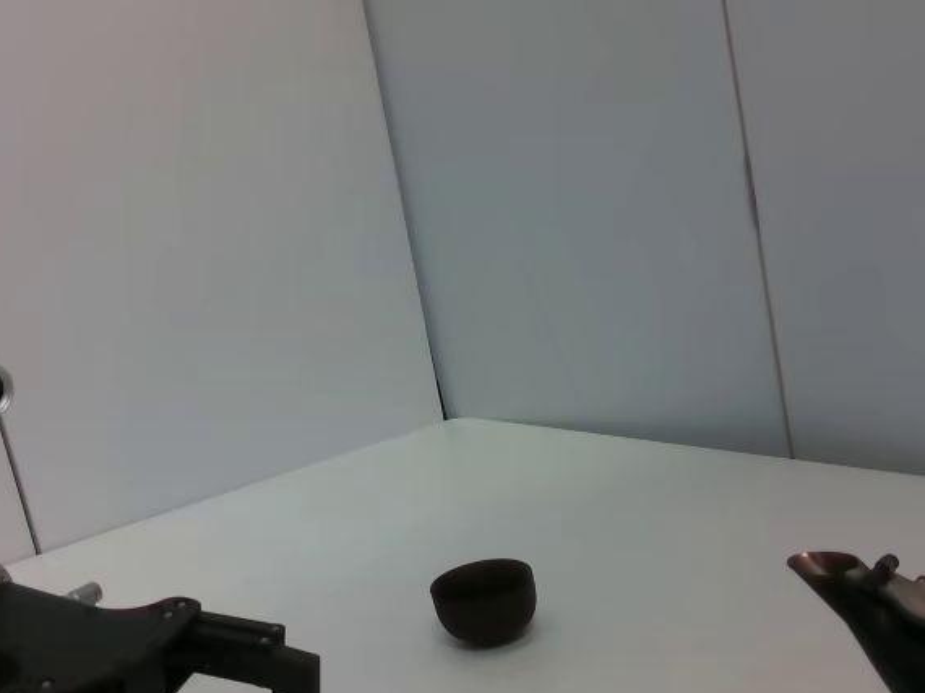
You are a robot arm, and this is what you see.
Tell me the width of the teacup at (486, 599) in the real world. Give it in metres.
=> 0.049 m.
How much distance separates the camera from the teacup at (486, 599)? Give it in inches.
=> 18.1 in.
